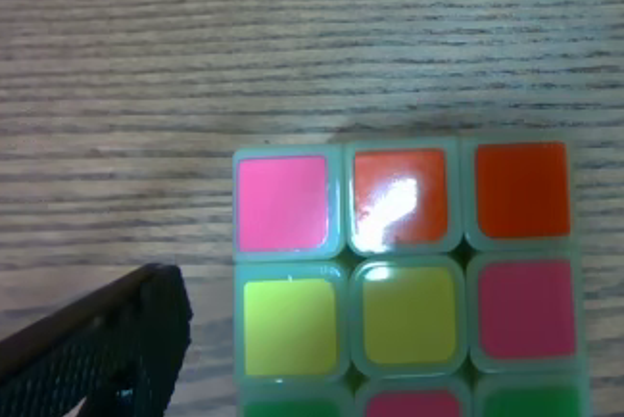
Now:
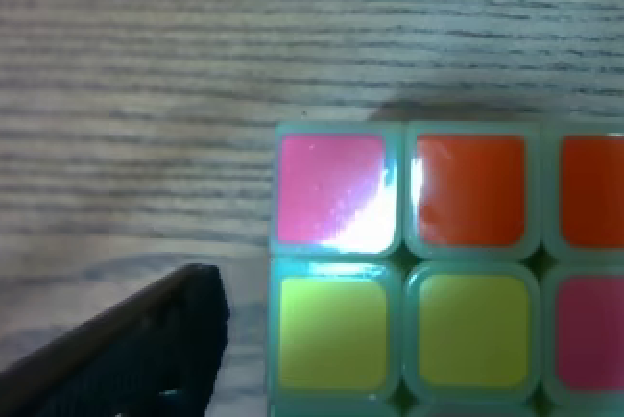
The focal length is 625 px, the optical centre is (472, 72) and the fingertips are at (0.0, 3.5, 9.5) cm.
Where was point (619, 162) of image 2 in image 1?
[523, 165]
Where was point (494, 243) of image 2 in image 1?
[423, 240]
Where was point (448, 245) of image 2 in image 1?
[384, 244]
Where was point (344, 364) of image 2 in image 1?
[301, 352]
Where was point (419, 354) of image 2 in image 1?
[364, 339]
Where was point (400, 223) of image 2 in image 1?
[343, 229]
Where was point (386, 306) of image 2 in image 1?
[335, 300]
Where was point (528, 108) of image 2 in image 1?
[469, 124]
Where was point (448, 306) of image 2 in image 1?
[387, 296]
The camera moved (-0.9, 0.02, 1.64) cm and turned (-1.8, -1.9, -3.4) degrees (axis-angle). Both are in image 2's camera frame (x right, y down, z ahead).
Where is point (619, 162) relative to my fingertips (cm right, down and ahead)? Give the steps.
Match in image 1: (523, 165)
Lens distortion: small
Without the rotation = (523, 165) rotated by (1.8, 1.9, 3.4) degrees = (539, 149)
Parallax in x = 539 - 619 = -80 px
Pixels from centre = 539 - 472 = 67 px
Depth = (focal length * move right - pixels from centre * move ahead) / parallax = (625 * (-0.9) - 67 * 1.64) / (-80) = (-562.5 - 109.88) / (-80) = -672.38 / (-80) = 8.4 cm
Right of the camera = (x - centre x) * depth / focal length = (619 - 472) * 8.4 / 625 = 2.0 cm
Down from the camera = (y - centre y) * depth / focal length = (162 - 72) * 8.4 / 625 = 1.2 cm
From the fingertips = (right, down, depth) - fingertips = (2.0, 1.2, 8.4) - (0.0, 3.5, 9.5) = (2.0, -2.3, -1.1) cm
Between the fingers? no
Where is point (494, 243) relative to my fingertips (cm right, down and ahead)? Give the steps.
Match in image 1: (423, 240)
Lens distortion: small
Without the rotation = (423, 240) rotated by (1.8, 1.9, 3.4) degrees = (435, 216)
Parallax in x = 435 - 494 = -59 px
Pixels from centre = 435 - 472 = -37 px
Depth = (focal length * move right - pixels from centre * move ahead) / parallax = (625 * (-0.9) - (-37) * 1.64) / (-59) = (-562.5 - (-60.68)) / (-59) = -501.82 / (-59) = 8.5 cm
Right of the camera = (x - centre x) * depth / focal length = (494 - 472) * 8.5 / 625 = 0.3 cm
Down from the camera = (y - centre y) * depth / focal length = (243 - 72) * 8.5 / 625 = 2.3 cm
From the fingertips = (right, down, depth) - fingertips = (0.3, 2.3, 8.5) - (0.0, 3.5, 9.5) = (0.3, -1.2, -1.0) cm
Between the fingers? maybe
